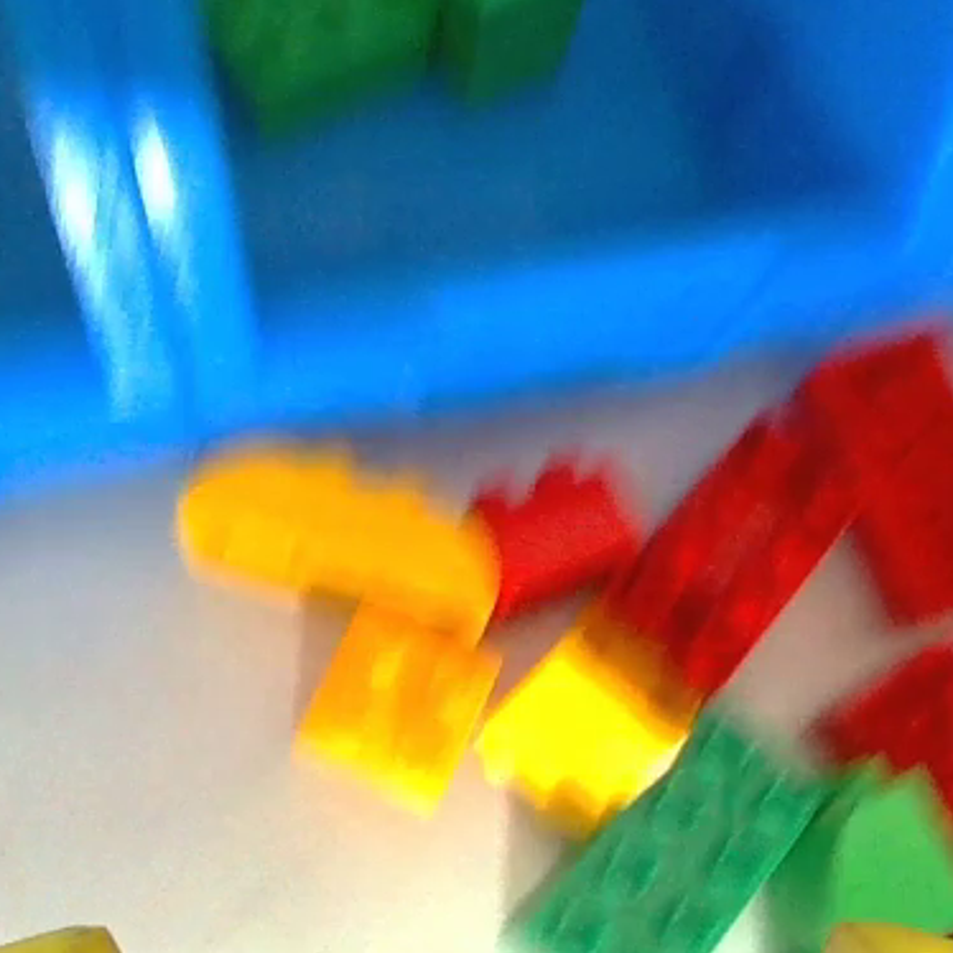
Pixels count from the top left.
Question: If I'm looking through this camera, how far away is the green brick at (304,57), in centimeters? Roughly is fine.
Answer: 23 centimeters from the camera.

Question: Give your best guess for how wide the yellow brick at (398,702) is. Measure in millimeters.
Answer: Close to 30 millimeters.

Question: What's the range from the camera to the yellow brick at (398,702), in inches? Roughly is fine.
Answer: Estimated at 8 inches.

